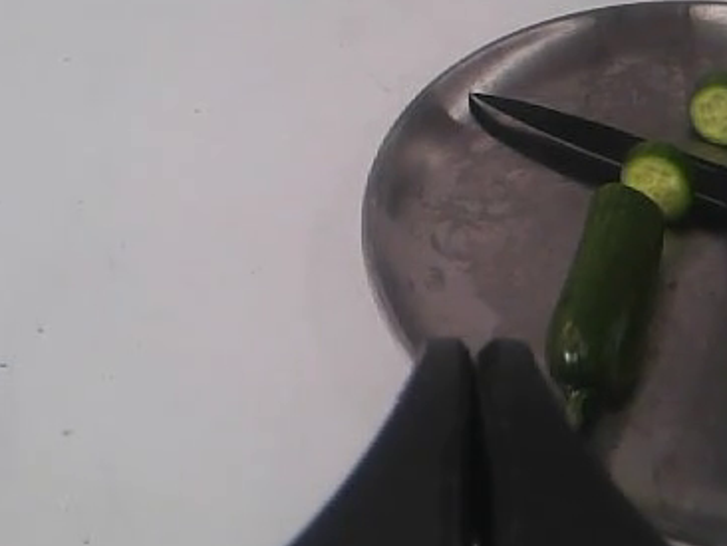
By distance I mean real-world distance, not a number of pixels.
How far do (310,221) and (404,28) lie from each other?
0.132 m

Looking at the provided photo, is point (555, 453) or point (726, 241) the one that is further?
point (726, 241)

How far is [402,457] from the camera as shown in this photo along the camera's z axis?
3.56 inches

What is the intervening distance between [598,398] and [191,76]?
0.781 ft

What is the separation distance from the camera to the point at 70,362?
0.325m

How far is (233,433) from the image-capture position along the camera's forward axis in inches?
11.78

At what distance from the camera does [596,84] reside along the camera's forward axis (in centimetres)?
38.5

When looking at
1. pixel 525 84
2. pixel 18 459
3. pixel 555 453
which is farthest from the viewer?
pixel 525 84

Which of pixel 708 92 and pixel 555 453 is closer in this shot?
pixel 555 453

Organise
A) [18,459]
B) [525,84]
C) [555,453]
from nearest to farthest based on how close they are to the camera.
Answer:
[555,453] → [18,459] → [525,84]

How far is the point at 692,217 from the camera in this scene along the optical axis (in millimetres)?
333

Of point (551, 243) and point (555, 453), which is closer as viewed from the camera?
point (555, 453)

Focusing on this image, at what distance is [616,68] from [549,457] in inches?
13.01

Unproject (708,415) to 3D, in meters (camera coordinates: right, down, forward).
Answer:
(0.098, 0.041, 0.280)

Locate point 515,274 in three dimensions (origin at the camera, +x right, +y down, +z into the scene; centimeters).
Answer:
(5.0, 0.1, 32.4)

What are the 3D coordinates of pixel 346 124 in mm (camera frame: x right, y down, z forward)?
(-7, -60, 394)

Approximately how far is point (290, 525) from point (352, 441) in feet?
0.094

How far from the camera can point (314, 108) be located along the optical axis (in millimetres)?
404

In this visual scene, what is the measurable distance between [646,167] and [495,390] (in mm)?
247

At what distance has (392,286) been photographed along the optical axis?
0.320m

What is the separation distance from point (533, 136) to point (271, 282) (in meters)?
0.113

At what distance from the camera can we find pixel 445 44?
0.429 m

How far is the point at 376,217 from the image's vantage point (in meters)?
0.337
